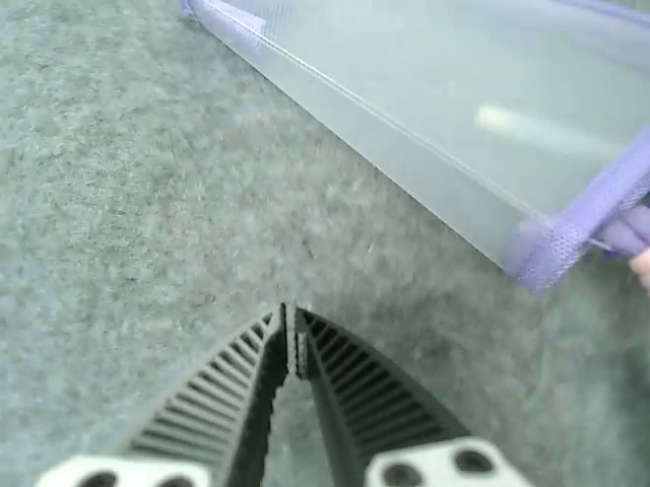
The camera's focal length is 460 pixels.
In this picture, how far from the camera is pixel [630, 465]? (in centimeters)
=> 17.0
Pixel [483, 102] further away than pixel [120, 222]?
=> yes
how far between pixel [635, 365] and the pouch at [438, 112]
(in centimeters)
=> 14.4
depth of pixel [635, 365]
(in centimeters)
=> 18.5
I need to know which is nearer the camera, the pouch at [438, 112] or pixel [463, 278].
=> pixel [463, 278]
